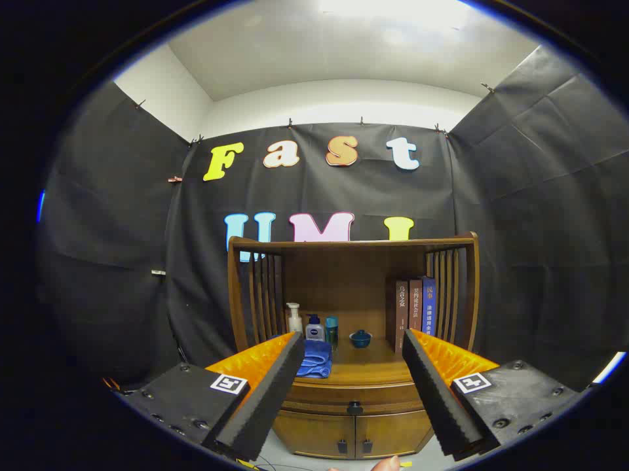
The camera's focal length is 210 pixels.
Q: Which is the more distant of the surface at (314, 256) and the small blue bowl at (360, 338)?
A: The surface at (314, 256).
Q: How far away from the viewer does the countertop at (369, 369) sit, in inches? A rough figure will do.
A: 17 in.
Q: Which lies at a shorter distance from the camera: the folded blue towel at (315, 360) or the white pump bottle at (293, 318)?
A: The folded blue towel.
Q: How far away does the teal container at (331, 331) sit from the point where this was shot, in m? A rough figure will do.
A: 0.59 m.
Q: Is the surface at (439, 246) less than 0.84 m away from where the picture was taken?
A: Yes.
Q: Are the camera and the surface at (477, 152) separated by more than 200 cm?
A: No.
